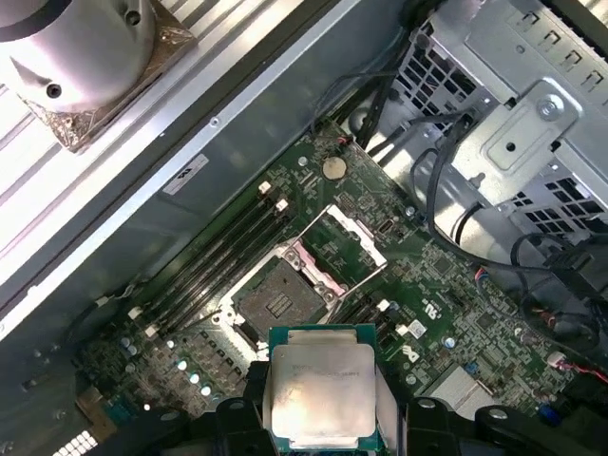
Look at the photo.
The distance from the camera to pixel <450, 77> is 26.5cm.
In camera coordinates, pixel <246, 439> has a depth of 9.2cm.
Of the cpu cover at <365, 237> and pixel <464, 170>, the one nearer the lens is pixel <464, 170>.
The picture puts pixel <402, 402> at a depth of 11.7cm.
